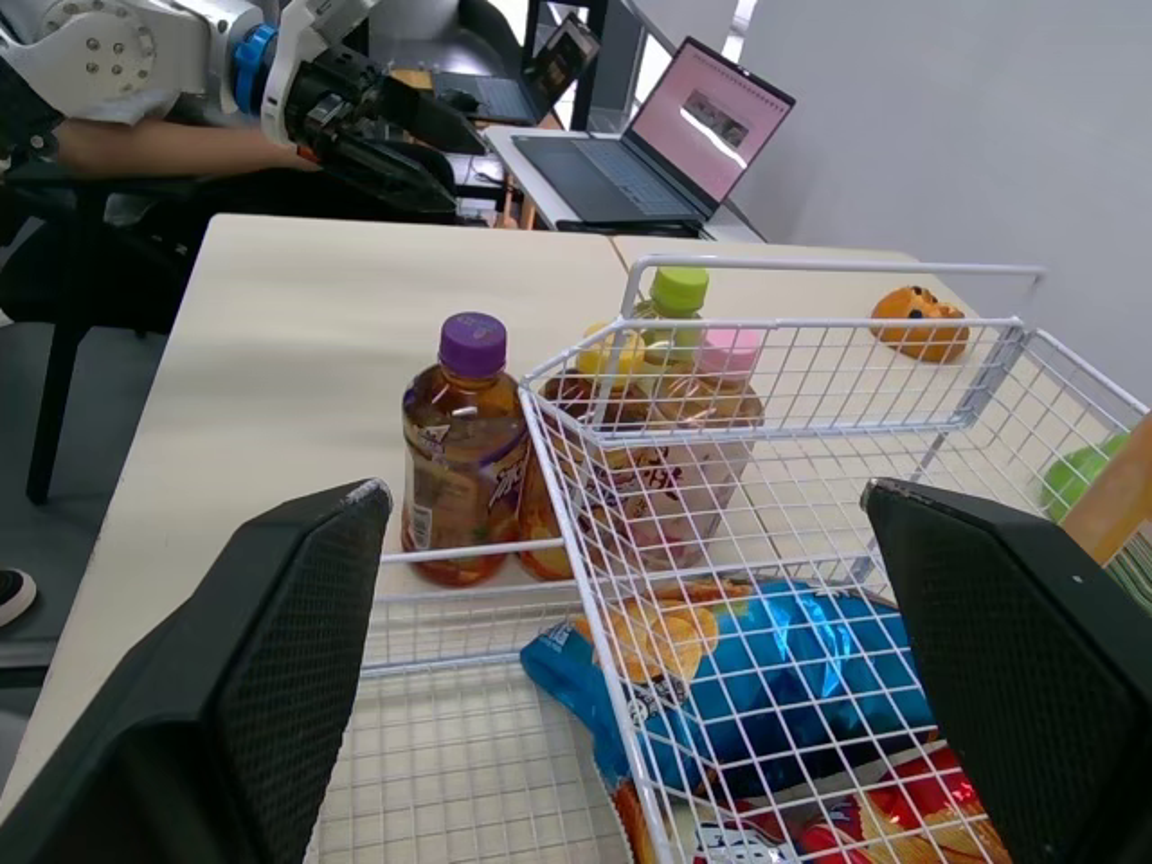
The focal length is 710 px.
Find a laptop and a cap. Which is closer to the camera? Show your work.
Laptop: pixel (710, 116), depth ≈ 107.6 cm
Cap: pixel (474, 337), depth ≈ 29.9 cm
Compare the depths: 29.9 < 107.6
Closer to the camera: cap
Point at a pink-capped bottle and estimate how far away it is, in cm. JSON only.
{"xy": [693, 481], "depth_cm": 34.2}
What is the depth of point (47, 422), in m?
1.016
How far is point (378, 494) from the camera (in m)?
0.096
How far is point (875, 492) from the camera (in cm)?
10.3
